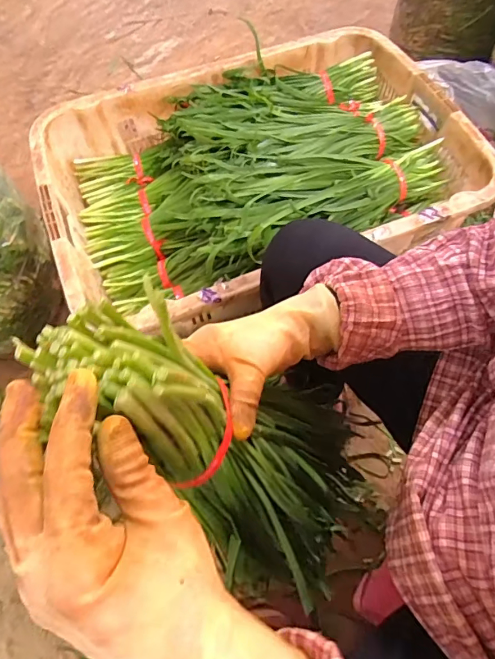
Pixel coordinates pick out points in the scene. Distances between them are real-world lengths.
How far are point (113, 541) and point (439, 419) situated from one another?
32.7cm

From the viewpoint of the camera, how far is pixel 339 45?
0.784m

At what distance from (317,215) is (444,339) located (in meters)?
0.287

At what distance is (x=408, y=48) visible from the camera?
1.168m

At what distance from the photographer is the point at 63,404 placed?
0.225m

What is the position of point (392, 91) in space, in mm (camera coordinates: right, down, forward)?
(281, -462, 796)

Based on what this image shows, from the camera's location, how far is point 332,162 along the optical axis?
2.187 feet

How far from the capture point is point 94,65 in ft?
4.316

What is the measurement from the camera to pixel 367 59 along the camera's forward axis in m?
0.787

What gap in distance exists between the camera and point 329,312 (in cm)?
38.3

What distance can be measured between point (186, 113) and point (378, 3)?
1.067 m

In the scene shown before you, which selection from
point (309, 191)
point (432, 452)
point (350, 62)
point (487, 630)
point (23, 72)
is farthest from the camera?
point (23, 72)

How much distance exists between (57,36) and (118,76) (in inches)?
11.78

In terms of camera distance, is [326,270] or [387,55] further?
[387,55]

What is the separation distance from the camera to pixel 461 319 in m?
0.385

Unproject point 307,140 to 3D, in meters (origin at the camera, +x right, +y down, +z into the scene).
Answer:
(0.101, -0.315, 0.696)

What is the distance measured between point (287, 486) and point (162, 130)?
692 mm

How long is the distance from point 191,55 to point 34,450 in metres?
1.407

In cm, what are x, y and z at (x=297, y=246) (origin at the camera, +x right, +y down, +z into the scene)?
(5.5, -9.2, 47.0)

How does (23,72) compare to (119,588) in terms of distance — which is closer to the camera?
(119,588)

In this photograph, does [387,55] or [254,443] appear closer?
[254,443]

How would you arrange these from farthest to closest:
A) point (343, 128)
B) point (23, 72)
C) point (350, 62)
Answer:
point (23, 72) > point (350, 62) > point (343, 128)

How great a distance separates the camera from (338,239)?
0.473m
